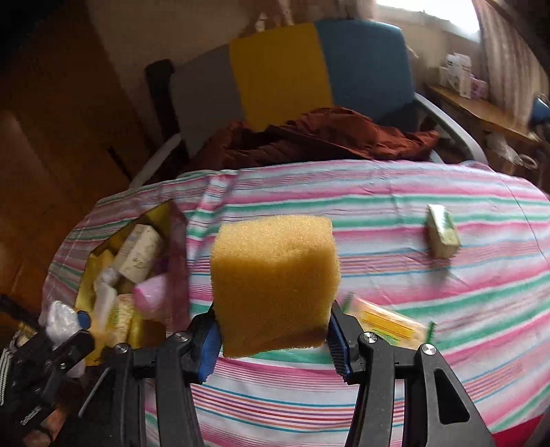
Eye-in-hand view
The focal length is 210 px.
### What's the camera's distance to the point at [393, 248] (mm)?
244 millimeters.

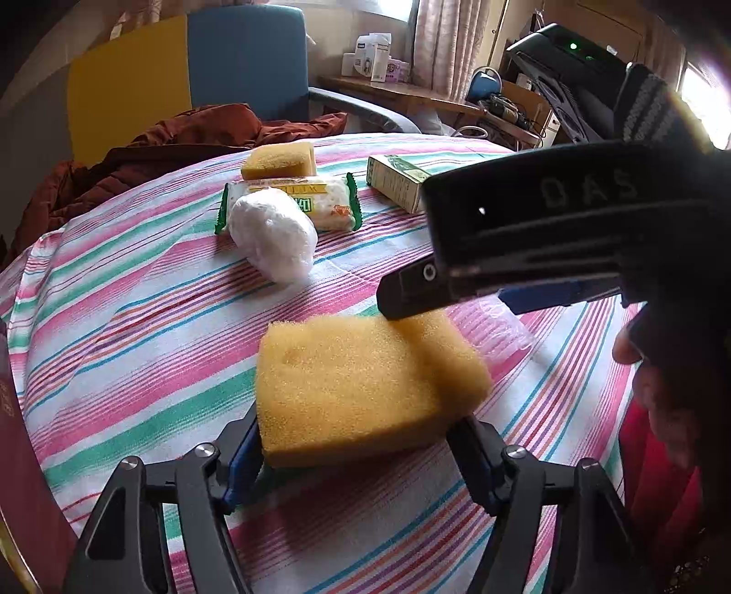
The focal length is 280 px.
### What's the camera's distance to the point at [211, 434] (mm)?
105 millimeters.

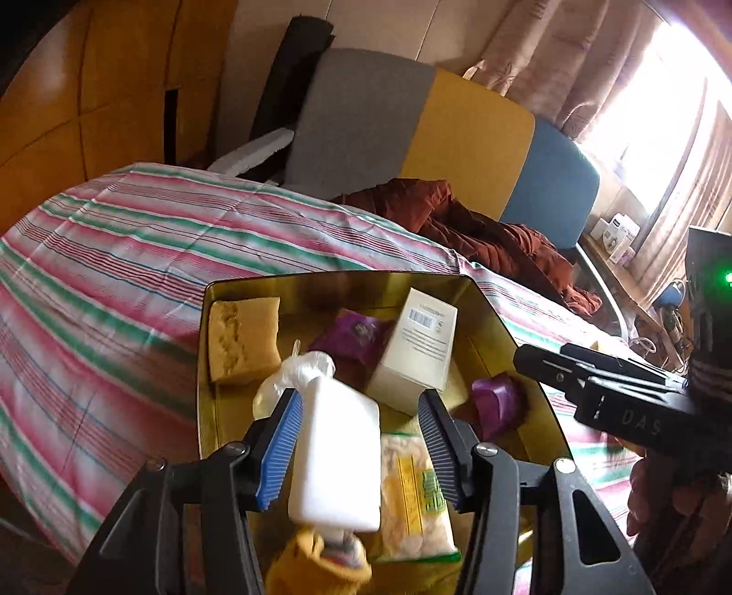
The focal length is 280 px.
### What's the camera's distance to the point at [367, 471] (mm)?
157 millimeters.

